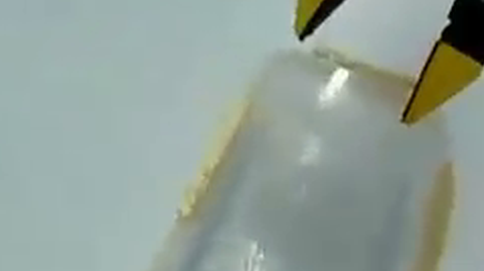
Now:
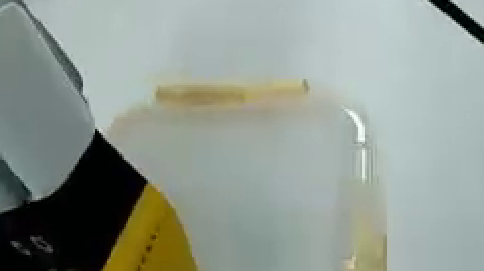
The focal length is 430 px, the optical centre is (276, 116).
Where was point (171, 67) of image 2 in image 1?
[267, 36]
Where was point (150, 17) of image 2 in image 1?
out of view
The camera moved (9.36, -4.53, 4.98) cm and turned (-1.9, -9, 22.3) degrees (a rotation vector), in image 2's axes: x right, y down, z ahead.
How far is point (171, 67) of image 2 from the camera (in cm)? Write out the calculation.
In image 1: (267, 36)
Lens distortion: small
Without the rotation = (267, 36) rotated by (1.9, 9, -22.3) degrees = (300, 18)
Shift in x = 300 − 171 = 129 px
Pixels from centre = 300 − 276 = 24 px
Depth = (focal length × move right − pixels from centre × move ahead) / shift = (430 × 9.36 − 24 × 4.98) / 129 = (4024.8 − 119.52) / 129 = 3905.28 / 129 = 30.3 cm
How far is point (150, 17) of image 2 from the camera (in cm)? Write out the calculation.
In image 1: out of view, so can't triangulate
Depth ≈ 33.7 cm
